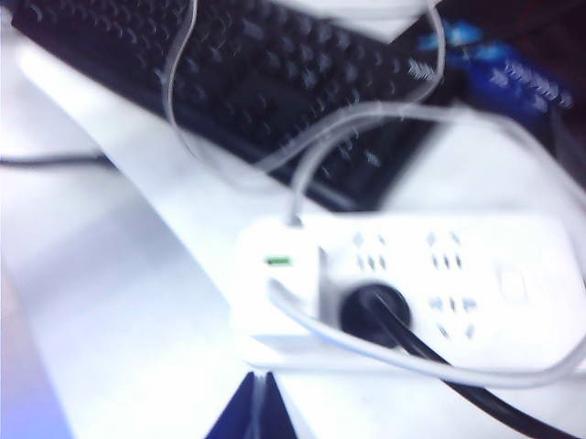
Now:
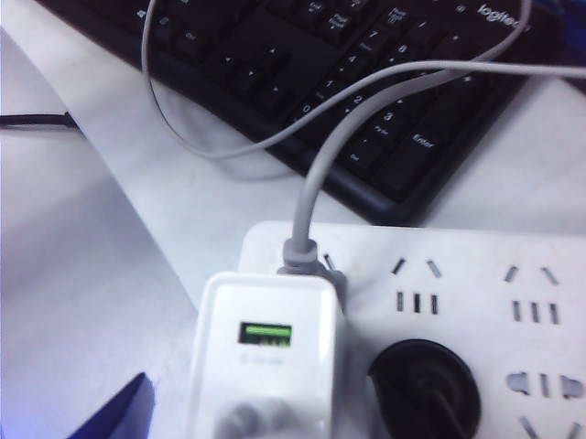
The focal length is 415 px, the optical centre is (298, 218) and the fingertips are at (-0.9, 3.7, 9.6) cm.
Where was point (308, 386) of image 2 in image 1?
[304, 282]
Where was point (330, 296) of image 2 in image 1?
[313, 241]
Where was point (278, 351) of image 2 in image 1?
[286, 268]
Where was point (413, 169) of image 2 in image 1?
[366, 179]
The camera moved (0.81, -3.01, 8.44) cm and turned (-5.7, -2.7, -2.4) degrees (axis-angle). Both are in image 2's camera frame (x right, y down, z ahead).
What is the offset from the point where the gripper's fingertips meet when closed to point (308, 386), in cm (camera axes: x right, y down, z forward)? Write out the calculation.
Match in image 1: (304, 282)
Lens distortion: small
With the camera's turn undone = (304, 282) rotated by (5.7, 2.7, 2.4) degrees = (322, 241)
Parallax in y = 241 − 386 = -145 px
Pixels from centre = 241 − 218 = 23 px
Depth = (focal length × move down − pixels from centre × move ahead) / parallax = (415 × (-3.01) − 23 × 8.44) / (-145) = (-1249.15 − 194.12) / (-145) = -1443.27 / (-145) = 10.0 cm
Right of the camera = (x − centre x) × depth / focal length = (308 − 298) × 10.0 / 415 = 0.2 cm
Down from the camera = (y − centre y) × depth / focal length = (386 − 218) × 10.0 / 415 = 4.0 cm
Offset = (right, down, depth) − fingertips = (0.2, 4.0, 10.0) − (-0.9, 3.7, 9.6) = (1.1, 0.3, 0.4) cm
If I closed now, would that point be between the fingertips? yes
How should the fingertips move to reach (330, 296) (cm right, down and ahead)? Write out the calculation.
Match in image 1: (313, 241)
Lens distortion: small
With the camera's turn undone = (313, 241) rotated by (5.7, 2.7, 2.4) degrees = (333, 201)
Parallax in y = 201 − 296 = -95 px
Pixels from centre = 201 − 218 = -17 px
Depth = (focal length × move down − pixels from centre × move ahead) / parallax = (415 × (-3.01) − (-17) × 8.44) / (-95) = (-1249.15 − (-143.48)) / (-95) = -1105.67 / (-95) = 11.6 cm
Right of the camera = (x − centre x) × depth / focal length = (330 − 298) × 11.6 / 415 = 0.9 cm
Down from the camera = (y − centre y) × depth / focal length = (296 − 218) × 11.6 / 415 = 2.2 cm
Offset = (right, down, depth) − fingertips = (0.9, 2.2, 11.6) − (-0.9, 3.7, 9.6) = (1.8, -1.5, 2.0) cm
If I closed now, would that point be between the fingertips? no
